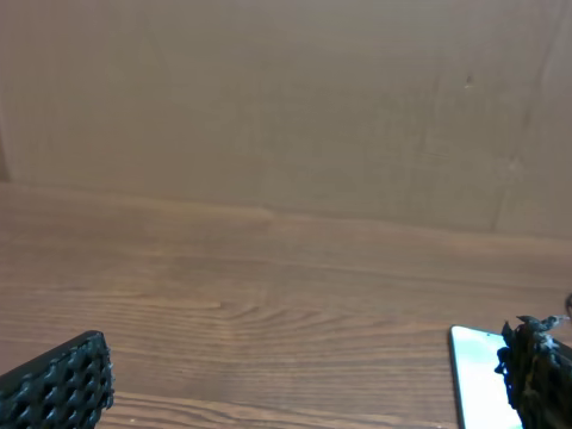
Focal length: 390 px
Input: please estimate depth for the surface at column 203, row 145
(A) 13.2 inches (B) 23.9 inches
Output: B
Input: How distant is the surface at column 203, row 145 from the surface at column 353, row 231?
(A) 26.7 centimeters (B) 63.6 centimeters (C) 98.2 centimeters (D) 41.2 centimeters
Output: A
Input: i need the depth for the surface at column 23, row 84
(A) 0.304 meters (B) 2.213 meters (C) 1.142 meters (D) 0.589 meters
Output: D
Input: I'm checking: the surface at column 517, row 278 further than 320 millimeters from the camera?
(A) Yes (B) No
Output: A
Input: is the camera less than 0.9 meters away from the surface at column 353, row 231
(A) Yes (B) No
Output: A
